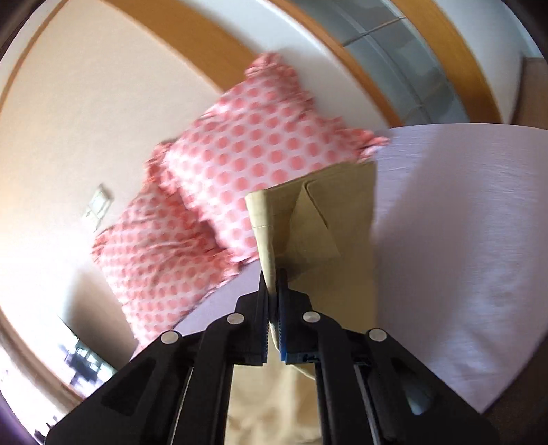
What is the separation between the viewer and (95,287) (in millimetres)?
652

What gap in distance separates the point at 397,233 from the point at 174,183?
0.529m

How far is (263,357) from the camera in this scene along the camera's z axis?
0.065 m

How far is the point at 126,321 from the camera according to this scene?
713mm

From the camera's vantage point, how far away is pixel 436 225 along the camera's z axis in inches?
6.56

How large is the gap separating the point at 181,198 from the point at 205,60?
0.425 metres

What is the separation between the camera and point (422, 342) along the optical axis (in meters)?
0.103

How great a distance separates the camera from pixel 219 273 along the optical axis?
0.496 metres

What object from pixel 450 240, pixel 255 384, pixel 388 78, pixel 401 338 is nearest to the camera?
pixel 401 338

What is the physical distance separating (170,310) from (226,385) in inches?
20.99

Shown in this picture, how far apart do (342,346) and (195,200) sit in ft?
1.739

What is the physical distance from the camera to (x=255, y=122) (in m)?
0.416

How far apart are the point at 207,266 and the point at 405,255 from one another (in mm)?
451

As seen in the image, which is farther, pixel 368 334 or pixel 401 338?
pixel 401 338

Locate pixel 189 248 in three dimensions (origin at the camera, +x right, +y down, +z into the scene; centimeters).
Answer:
(-23.2, 7.1, 55.3)

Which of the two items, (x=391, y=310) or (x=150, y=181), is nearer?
(x=391, y=310)

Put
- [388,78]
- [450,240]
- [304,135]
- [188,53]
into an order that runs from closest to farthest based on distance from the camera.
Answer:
[450,240] < [304,135] < [188,53] < [388,78]

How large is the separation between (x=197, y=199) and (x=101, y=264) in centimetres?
49.0

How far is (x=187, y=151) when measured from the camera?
1.473ft

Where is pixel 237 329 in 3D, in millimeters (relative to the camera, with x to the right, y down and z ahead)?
(-14, 41, 73)

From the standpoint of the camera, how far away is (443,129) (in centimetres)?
25.3

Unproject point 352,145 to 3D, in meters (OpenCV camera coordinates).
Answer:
(0.171, -0.168, 0.421)

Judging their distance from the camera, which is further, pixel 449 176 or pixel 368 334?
pixel 449 176
